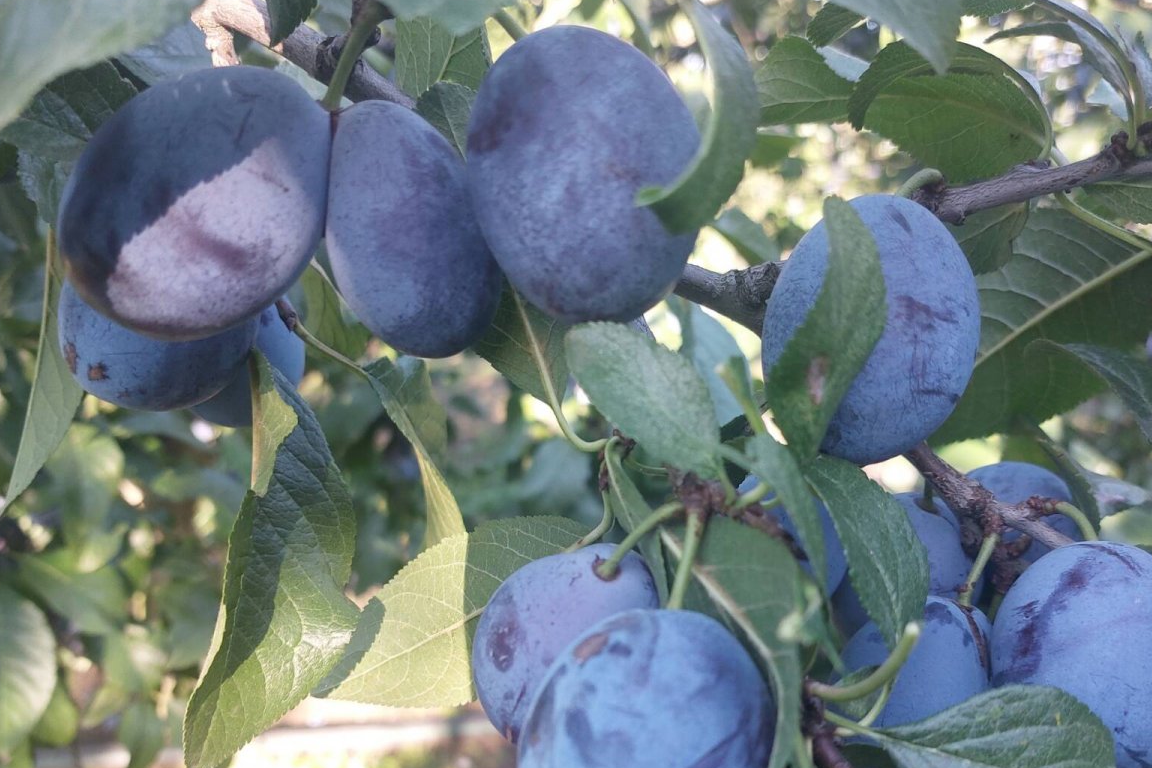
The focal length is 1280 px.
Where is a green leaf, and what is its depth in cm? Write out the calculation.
Position in the image: (275, 584)
Edges: (218, 765), (304, 403)
Span in pixels = √((304 - 218)² + (765 - 403)²) = 372 px
Actual span ≈ 6.4 cm
Distance = focal length · actual span / span in pixels = 1280 · 6.4 / 372 = 22.0 cm
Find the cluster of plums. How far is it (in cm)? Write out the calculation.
Position in the image: (378, 217)
Edges: (67, 269), (693, 152)
Span in pixels = √((693 - 67)² + (269 - 152)²) = 637 px
Actual span ≈ 9.0 cm
Distance = focal length · actual span / span in pixels = 1280 · 9.0 / 637 = 18.1 cm
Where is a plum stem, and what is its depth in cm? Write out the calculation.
Position in the image: (874, 676)
Edges: (824, 701), (921, 636)
Span in pixels = √((921 - 824)² + (701 - 636)²) = 117 px
Actual span ≈ 1.5 cm
Distance = focal length · actual span / span in pixels = 1280 · 1.5 / 117 = 16.4 cm
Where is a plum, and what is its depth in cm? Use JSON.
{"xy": [644, 763], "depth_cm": 16.1}
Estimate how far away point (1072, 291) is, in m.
0.321
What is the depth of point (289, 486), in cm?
23.4
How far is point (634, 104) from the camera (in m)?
0.174
